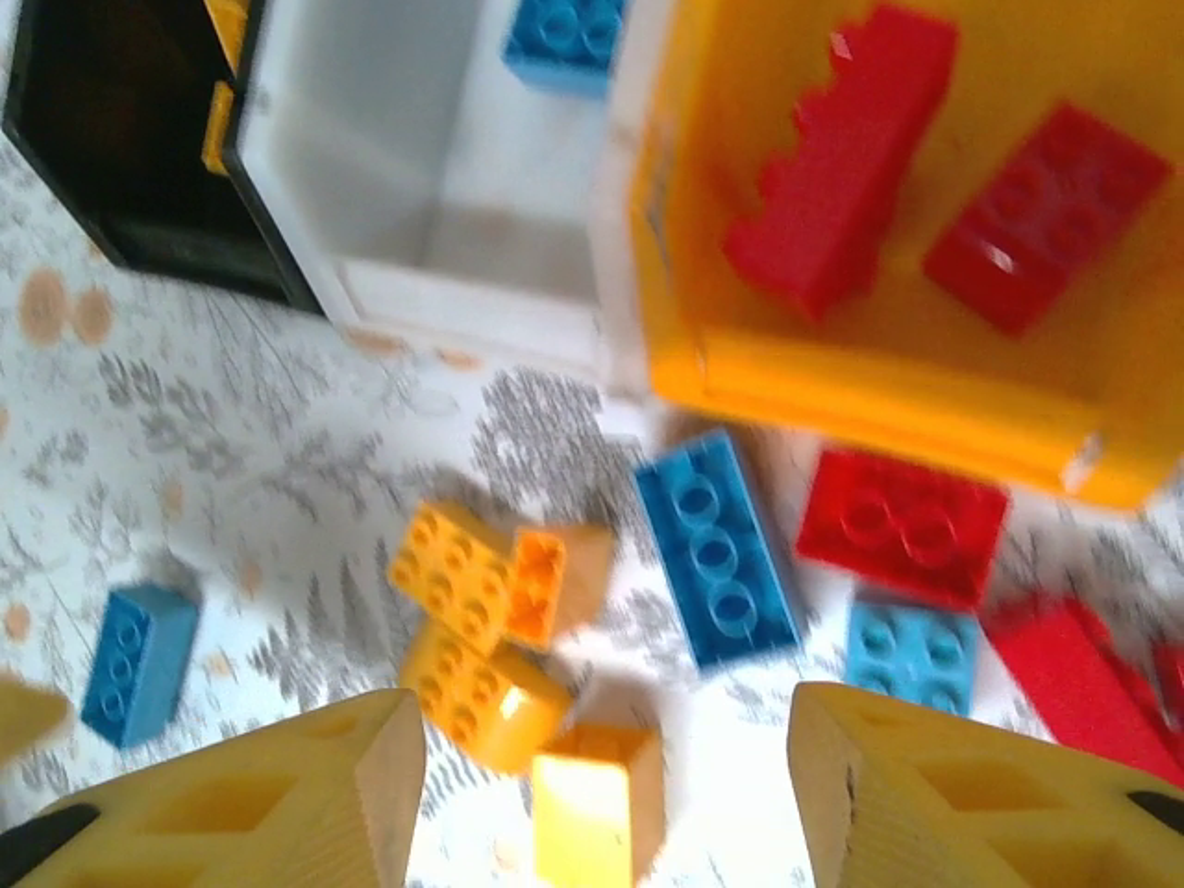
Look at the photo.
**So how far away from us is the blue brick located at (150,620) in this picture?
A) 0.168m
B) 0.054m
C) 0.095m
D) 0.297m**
D

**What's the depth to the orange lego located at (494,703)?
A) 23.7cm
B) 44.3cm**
A

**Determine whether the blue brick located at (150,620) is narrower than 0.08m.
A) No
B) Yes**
B

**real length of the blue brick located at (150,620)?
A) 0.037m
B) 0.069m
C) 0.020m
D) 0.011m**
B

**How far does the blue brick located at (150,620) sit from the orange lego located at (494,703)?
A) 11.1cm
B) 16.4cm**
B

